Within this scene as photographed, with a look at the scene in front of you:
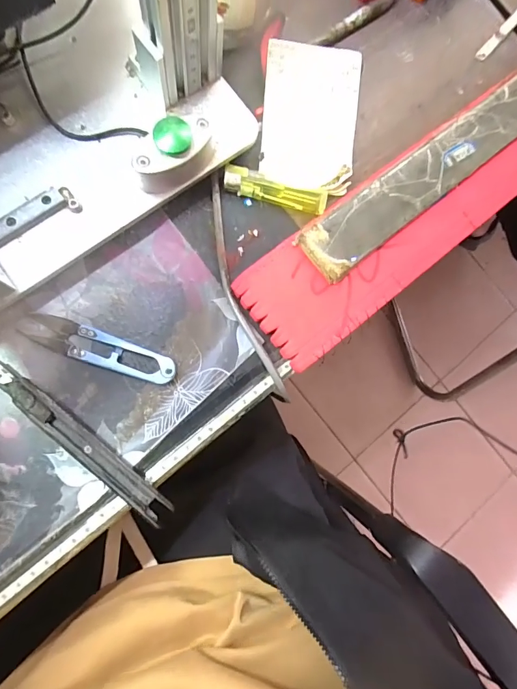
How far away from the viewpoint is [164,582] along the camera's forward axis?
36.8 cm

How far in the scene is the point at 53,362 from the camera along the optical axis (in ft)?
0.874

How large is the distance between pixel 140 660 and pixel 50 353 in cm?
27.5

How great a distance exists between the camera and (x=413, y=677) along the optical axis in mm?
251

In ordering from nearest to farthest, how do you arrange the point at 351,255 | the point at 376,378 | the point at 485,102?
the point at 351,255 < the point at 485,102 < the point at 376,378

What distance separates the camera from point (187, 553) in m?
0.385

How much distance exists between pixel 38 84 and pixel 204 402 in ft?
0.777

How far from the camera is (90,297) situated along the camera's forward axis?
275 millimetres

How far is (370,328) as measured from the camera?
3.291 ft

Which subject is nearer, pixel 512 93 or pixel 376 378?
pixel 512 93

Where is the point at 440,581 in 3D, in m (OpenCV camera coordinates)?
(0.150, 0.196, 0.328)

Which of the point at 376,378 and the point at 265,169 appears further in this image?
the point at 376,378

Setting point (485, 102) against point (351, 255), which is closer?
point (351, 255)

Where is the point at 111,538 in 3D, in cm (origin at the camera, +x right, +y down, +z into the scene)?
(-14.3, 18.8, 38.5)

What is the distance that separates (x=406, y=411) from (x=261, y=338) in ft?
2.666

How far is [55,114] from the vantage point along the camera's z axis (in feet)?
0.862

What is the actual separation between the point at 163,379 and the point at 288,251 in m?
0.126

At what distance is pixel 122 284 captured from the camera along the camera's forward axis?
279 millimetres

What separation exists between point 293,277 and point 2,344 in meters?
0.201

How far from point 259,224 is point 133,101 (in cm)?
11.9

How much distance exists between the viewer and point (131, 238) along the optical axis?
0.283 m

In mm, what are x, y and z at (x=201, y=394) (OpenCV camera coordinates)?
(-40, 35, 276)

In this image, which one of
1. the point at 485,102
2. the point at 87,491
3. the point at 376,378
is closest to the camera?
the point at 87,491
